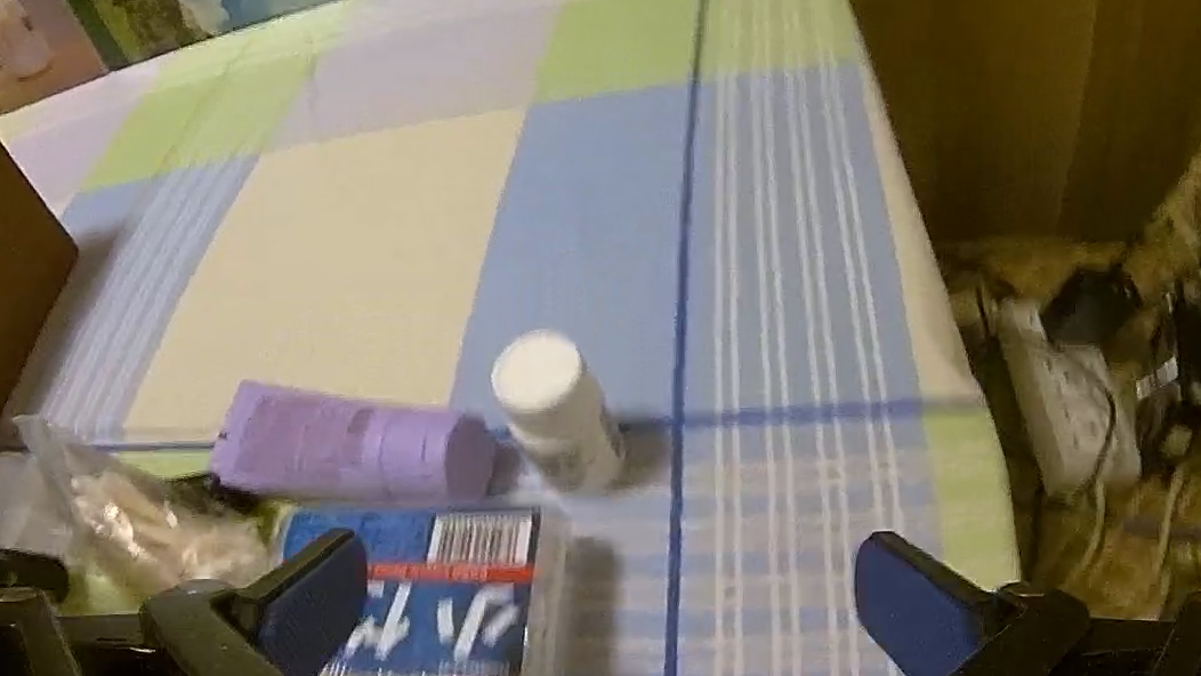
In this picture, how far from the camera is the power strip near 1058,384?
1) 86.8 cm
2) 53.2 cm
2)
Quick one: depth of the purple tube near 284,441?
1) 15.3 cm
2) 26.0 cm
2)
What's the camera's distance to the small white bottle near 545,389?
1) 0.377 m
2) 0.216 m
2)
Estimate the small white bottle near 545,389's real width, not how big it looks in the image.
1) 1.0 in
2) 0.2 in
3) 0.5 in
1)
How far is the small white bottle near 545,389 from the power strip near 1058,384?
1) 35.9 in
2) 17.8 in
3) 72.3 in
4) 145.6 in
2)
